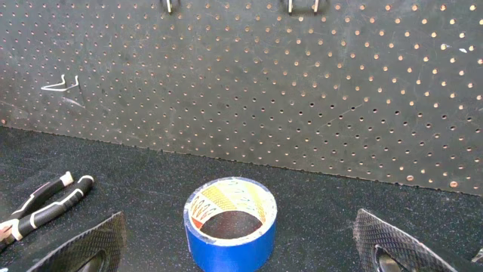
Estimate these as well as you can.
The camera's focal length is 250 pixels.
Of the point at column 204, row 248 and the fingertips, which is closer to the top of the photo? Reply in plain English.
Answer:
The fingertips are nearer the top of the photo than the point at column 204, row 248.
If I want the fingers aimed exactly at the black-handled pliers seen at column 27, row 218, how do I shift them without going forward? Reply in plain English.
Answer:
Move the gripper 0.247 m left and 0.141 m down.
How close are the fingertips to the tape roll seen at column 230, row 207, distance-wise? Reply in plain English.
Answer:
Close to 0.205 m.
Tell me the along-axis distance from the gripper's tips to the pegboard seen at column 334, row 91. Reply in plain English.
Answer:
Something like 0.230 m.
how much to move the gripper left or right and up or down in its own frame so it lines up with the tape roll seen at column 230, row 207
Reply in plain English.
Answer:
The sideways and vertical offset from the gripper's axis to the tape roll seen at column 230, row 207 is 0.015 m left and 0.140 m down.
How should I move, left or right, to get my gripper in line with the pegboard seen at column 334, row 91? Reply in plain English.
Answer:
Right for the pegboard seen at column 334, row 91.
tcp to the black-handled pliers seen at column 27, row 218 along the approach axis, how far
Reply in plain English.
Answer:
Looks like 0.127 m.
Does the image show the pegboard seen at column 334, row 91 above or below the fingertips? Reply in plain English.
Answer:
The pegboard seen at column 334, row 91 appears above the fingertips in the image.
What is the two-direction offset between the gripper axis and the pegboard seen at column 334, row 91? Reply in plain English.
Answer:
The alignment correction needed for the pegboard seen at column 334, row 91 in the gripper's own frame is 0.114 m right and 0.021 m down.
